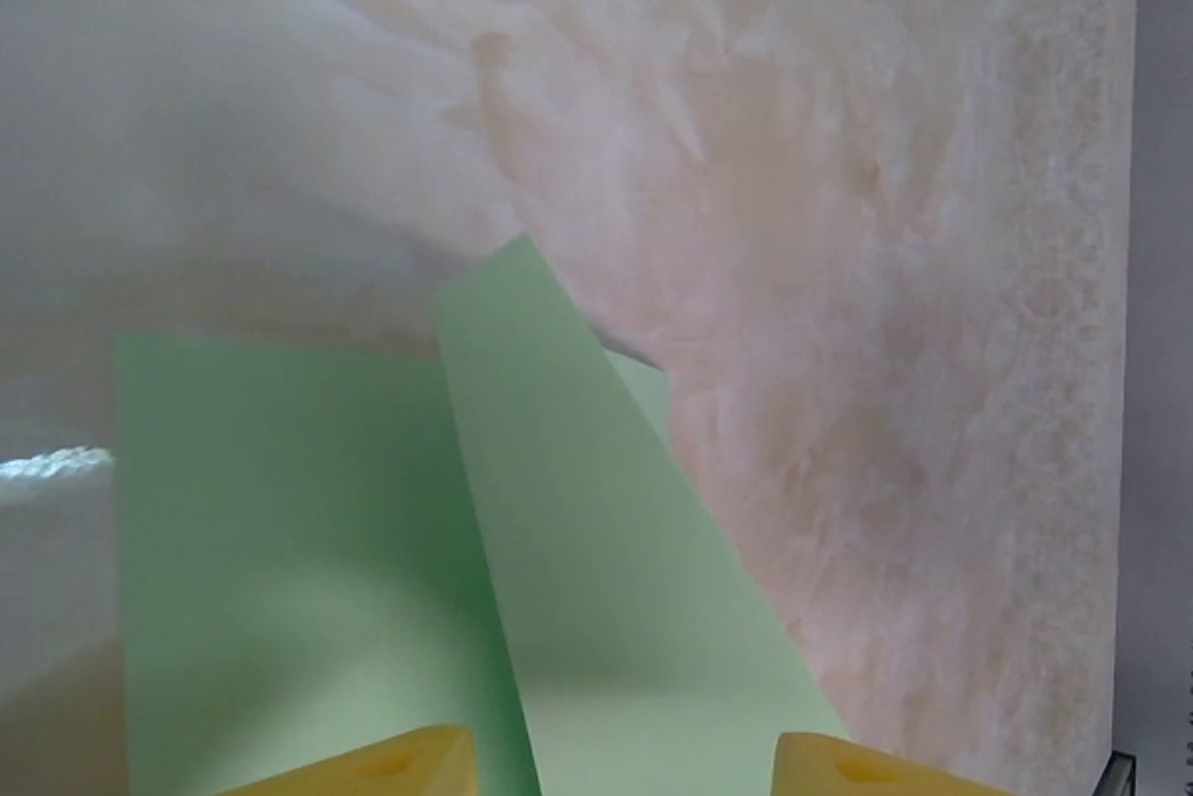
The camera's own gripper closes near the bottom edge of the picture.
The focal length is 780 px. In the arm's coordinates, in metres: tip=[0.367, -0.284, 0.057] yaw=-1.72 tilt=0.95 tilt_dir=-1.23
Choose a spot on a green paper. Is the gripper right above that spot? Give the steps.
Green paper: pixel (309, 612)
Going straight down, the gripper lands at: (430, 697)
Gap right in the picture ≈ -0.019 m
Gap up in the picture ≈ 0.016 m
Picture right, in the arm's axes = (cos(yaw), sin(yaw)) = (cos(-1.72), sin(-1.72)) = (-0.149, -0.989)
Picture up, in the arm's axes = (-sin(yaw), cos(yaw)) = (0.989, -0.149)
Move = gap right × picture right + gap up × picture up = -0.019 × (-0.149, -0.989) + 0.016 × (0.989, -0.149) = (0.019, 0.016) m
Goal = tip + move = (0.367, -0.284) + (0.019, 0.016) = (0.386, -0.268) m
Distance to move = √(0.019² + 0.016²) = 0.025 m
Lined up (within 0.02 m)? 0.025 ≥ 0.02, so no
